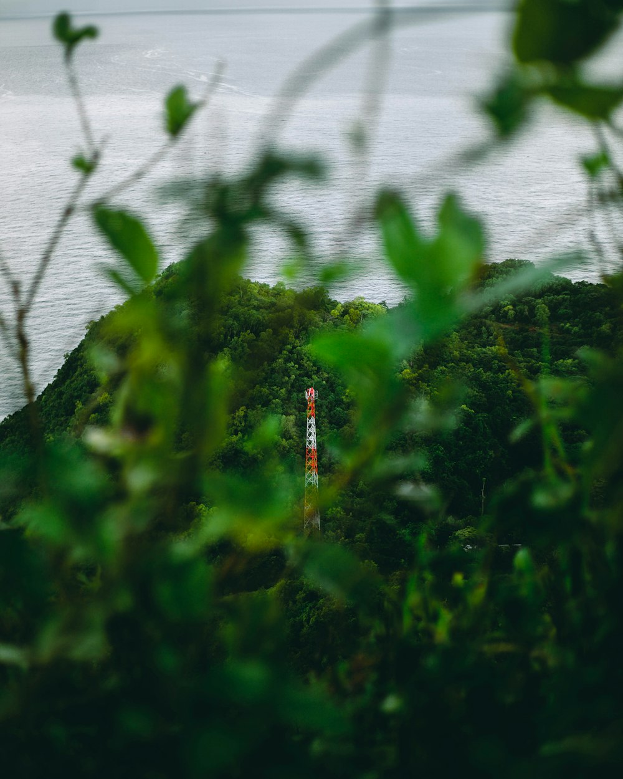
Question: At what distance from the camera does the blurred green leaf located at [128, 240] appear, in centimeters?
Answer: 47.1 cm

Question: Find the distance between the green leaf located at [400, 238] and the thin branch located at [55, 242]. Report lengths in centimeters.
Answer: 29.5 cm

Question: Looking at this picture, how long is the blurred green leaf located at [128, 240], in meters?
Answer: 0.051 m

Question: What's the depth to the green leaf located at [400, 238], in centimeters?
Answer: 42.6 cm

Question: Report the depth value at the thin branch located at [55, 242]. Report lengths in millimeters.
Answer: 601 mm

